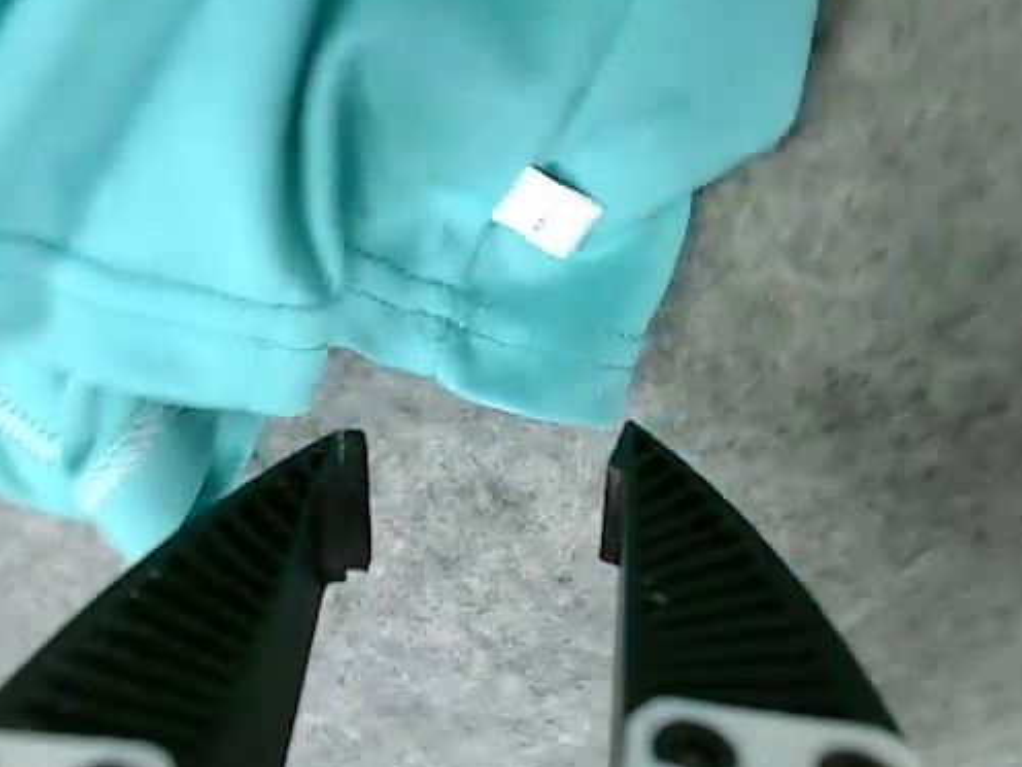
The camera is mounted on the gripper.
more distant of the small white tag at (544, 213) / the teal shirt at (283, 71) ... The small white tag
